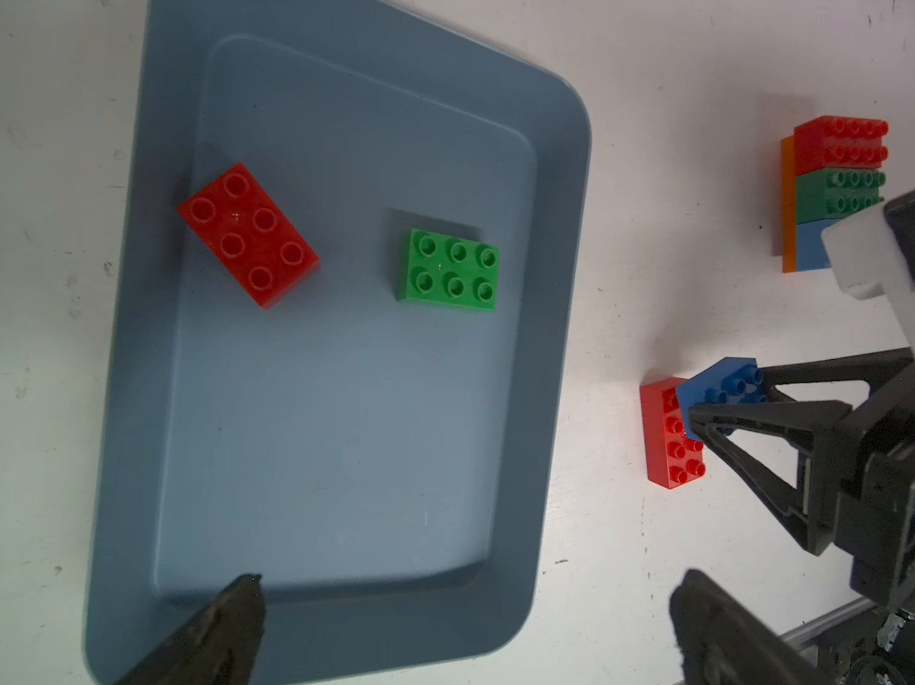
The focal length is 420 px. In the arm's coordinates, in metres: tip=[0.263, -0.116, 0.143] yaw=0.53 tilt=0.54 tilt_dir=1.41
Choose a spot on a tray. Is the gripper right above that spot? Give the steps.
Tray: pixel (335, 442)
Where the gripper would land: (380, 444)
Offset right in the image ≈ -0.023 m
Offset up in the image ≈ 0.003 m
Image right, in the arm's axes = (cos(yaw), sin(yaw)) = (cos(0.53), sin(0.53)) = (0.863, 0.506)
Image up, in the arm's axes = (-sin(yaw), cos(yaw)) = (-0.506, 0.863)
Move = offset right * image right + offset up * image up = -0.023 * (0.863, 0.506) + 0.003 * (-0.506, 0.863) = (-0.021, -0.009) m
Goal = tip + move = (0.263, -0.116) + (-0.021, -0.009) = (0.242, -0.125) m
Distance to move = sqrt((-0.021)^2 + (-0.009)^2) = 0.023 m
Lined up (within 0.02 m)? 0.023 >= 0.02, so no
